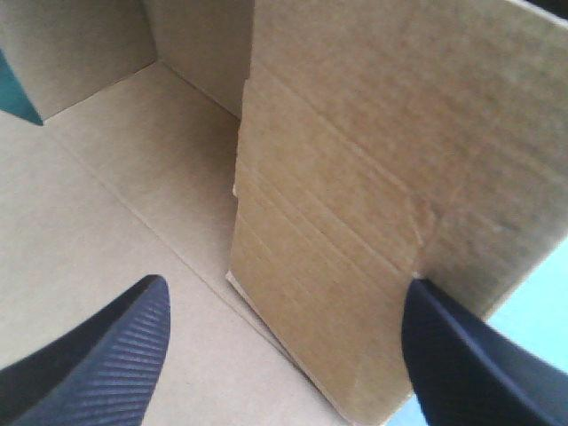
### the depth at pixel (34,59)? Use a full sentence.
From where the picture was taken, pixel (34,59) is about 29.0 cm away.

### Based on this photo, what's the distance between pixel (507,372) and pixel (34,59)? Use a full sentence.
Pixel (34,59) lies at a distance from pixel (507,372) of about 31.7 cm.

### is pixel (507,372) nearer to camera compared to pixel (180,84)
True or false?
true

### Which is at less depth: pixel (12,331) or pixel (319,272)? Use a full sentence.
Of the two, pixel (12,331) and pixel (319,272), the one nearest the camera is pixel (319,272).

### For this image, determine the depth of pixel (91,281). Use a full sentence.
The image puts pixel (91,281) at a depth of 24.5 cm.

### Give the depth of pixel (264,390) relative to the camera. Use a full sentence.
Pixel (264,390) lies at roughly 21.8 cm from the camera.

